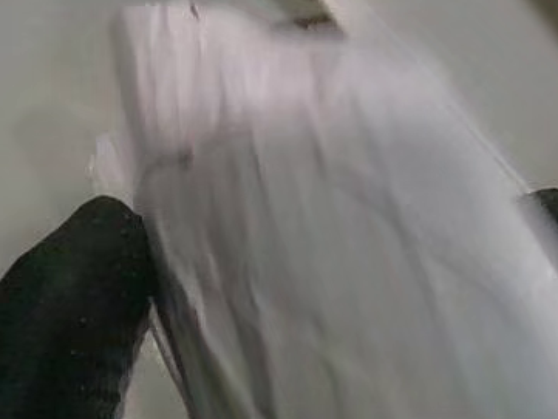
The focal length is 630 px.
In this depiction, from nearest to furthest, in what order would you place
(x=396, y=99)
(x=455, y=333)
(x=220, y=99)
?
(x=455, y=333) → (x=396, y=99) → (x=220, y=99)

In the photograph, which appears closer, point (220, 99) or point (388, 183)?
point (388, 183)

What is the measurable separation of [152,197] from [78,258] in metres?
0.018

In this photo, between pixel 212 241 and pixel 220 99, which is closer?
pixel 212 241

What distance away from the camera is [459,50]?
11.4 cm

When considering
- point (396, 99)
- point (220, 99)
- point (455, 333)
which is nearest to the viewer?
point (455, 333)

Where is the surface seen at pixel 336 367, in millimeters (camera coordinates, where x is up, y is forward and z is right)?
(-16, 65, 6)

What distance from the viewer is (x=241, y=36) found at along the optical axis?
11.0 cm

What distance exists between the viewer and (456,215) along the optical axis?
2.70 inches

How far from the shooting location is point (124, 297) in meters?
0.083

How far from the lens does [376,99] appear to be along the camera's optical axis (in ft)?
0.271

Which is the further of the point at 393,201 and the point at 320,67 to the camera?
the point at 320,67

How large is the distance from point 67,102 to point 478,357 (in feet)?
0.342

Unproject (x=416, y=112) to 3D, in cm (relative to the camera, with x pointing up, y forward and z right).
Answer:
(1.3, 8.1, 1.8)

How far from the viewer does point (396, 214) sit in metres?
0.069

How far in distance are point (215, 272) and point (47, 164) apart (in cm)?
6.4

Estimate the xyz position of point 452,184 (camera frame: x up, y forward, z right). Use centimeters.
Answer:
(0.3, 7.2, 2.0)

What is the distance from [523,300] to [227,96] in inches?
2.34

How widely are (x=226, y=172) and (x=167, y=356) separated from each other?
0.025m

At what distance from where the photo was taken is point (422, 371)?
0.203 ft

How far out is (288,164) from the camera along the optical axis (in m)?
0.077

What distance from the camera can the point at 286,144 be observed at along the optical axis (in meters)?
0.079

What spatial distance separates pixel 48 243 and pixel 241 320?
0.027 m
